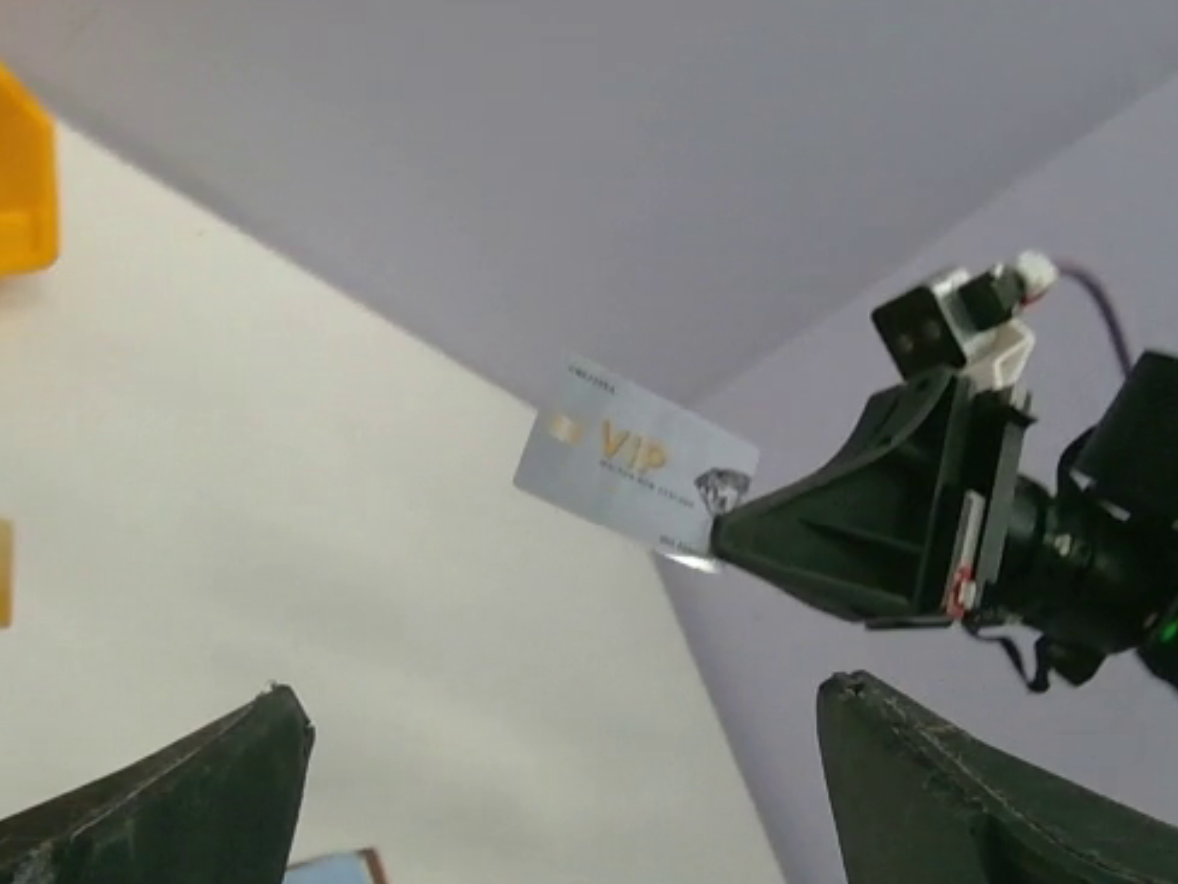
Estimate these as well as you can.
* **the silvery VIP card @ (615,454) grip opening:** 5 cm
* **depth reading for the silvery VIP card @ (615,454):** 32 cm
